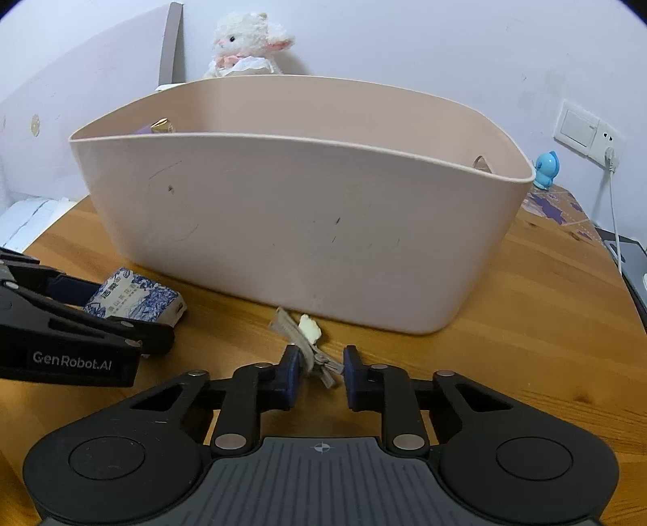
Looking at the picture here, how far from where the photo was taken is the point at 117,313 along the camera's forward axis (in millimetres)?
160

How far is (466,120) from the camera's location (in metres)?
0.22

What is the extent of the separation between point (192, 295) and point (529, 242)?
13.37 inches

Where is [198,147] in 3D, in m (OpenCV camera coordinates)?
(-0.051, -0.056, 0.108)

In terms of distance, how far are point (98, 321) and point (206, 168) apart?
80 mm

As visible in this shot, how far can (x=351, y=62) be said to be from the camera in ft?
1.44

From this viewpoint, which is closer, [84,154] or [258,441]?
[258,441]

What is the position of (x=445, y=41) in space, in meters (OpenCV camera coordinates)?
(0.208, -0.415, 0.359)

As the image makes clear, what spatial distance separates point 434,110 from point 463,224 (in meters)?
0.19

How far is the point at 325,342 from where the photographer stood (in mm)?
182

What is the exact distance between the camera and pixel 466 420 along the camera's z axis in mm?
62

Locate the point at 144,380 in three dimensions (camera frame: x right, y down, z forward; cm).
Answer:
(-10.8, 5.8, 15.3)

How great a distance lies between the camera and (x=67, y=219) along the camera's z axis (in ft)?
0.89

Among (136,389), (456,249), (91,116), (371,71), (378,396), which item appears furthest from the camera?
(91,116)

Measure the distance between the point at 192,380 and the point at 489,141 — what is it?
0.782 feet

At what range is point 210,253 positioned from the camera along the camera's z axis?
0.530 feet

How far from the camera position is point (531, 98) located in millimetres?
366

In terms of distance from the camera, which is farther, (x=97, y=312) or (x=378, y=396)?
(x=97, y=312)

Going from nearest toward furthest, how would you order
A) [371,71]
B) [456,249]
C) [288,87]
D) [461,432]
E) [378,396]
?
[461,432] → [378,396] → [456,249] → [288,87] → [371,71]

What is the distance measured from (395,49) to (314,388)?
542mm

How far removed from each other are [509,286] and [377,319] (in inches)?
5.70

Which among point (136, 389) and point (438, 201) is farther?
point (136, 389)

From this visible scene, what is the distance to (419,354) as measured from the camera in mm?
180
